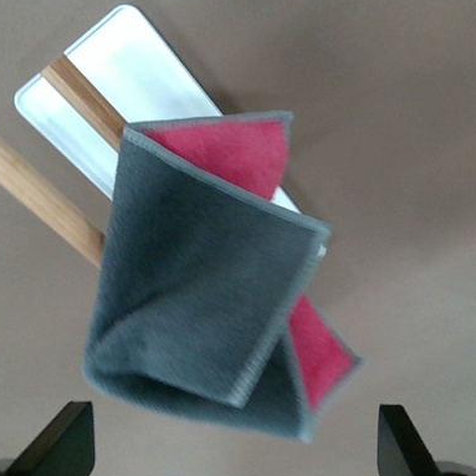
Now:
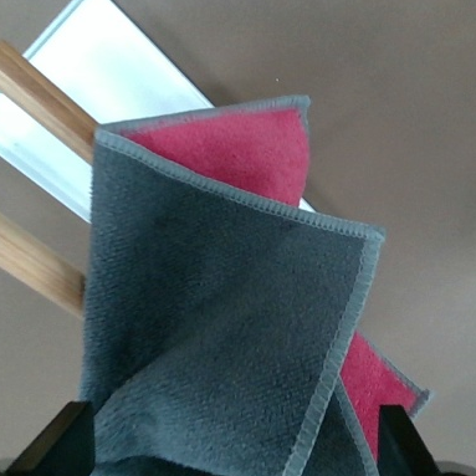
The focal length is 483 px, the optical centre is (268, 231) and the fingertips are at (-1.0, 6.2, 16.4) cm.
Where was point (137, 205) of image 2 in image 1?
[148, 186]
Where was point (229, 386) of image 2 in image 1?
[202, 326]
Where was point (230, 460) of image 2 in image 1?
[198, 379]
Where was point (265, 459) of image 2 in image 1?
[223, 381]
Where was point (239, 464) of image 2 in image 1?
[204, 383]
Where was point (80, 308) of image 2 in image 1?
[98, 259]
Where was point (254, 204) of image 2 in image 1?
[236, 195]
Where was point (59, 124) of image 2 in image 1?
[96, 120]
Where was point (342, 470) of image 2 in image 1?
[281, 404]
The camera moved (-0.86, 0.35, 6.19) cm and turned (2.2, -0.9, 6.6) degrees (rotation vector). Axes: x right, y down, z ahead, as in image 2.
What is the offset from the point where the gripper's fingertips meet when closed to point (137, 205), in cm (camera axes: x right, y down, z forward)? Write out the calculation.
In image 1: (148, 186)
Lens distortion: small
Without the rotation = (148, 186) rotated by (-2.2, 0.9, -6.6) degrees = (153, 218)
Shift in x = 153 − 137 = 16 px
Pixels from centre = 153 − 268 = -115 px
Depth = (focal length × move right − pixels from centre × move ahead) / shift = (483 × (-0.86) − (-115) × 6.19) / 16 = (-415.38 − (-711.85)) / 16 = 296.47 / 16 = 18.5 cm
Right of the camera = (x − centre x) × depth / focal length = (137 − 268) × 18.5 / 483 = -5.0 cm
Down from the camera = (y − centre y) × depth / focal length = (205 − 231) × 18.5 / 483 = -1.0 cm
From the fingertips = (right, down, depth) − fingertips = (-5.0, -1.0, 18.5) − (-1.0, 6.2, 16.4) = (-4.0, -7.2, 2.1) cm
Between the fingers? no
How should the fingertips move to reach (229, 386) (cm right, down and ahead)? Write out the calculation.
In image 1: (202, 326)
Lens distortion: small
Without the rotation = (202, 326) rotated by (-2.2, 0.9, -6.6) degrees = (222, 352)
Shift in y = 352 − 386 = -34 px
Pixels from centre = 352 − 231 = 121 px
Depth = (focal length × move down − pixels from centre × move ahead) / shift = (483 × 0.35 − 121 × 6.19) / (-34) = (169.05 − 748.99) / (-34) = -579.94 / (-34) = 17.1 cm
Right of the camera = (x − centre x) × depth / focal length = (229 − 268) × 17.1 / 483 = -1.4 cm
Down from the camera = (y − centre y) × depth / focal length = (386 − 231) × 17.1 / 483 = 5.5 cm
From the fingertips = (right, down, depth) − fingertips = (-1.4, 5.5, 17.1) − (-1.0, 6.2, 16.4) = (-0.4, -0.7, 0.7) cm
Between the fingers? maybe
